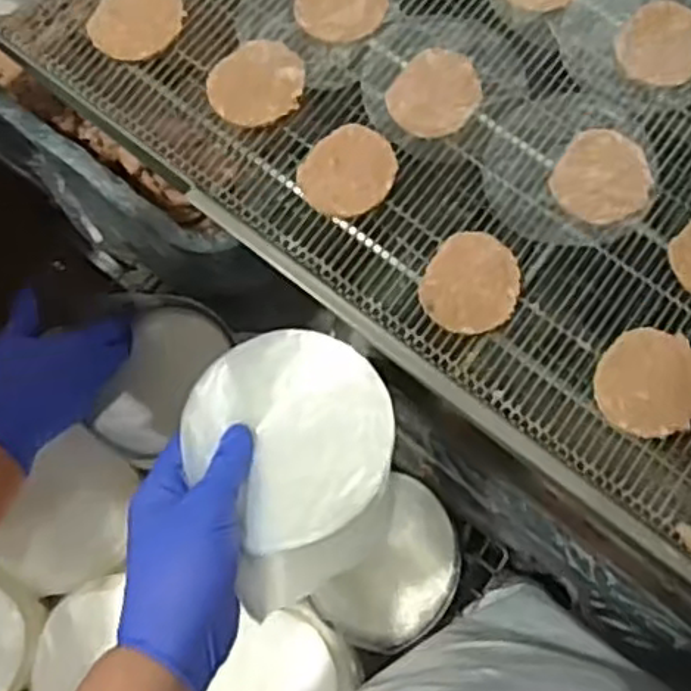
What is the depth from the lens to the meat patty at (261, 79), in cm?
64.6
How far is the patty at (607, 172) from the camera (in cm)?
62.5
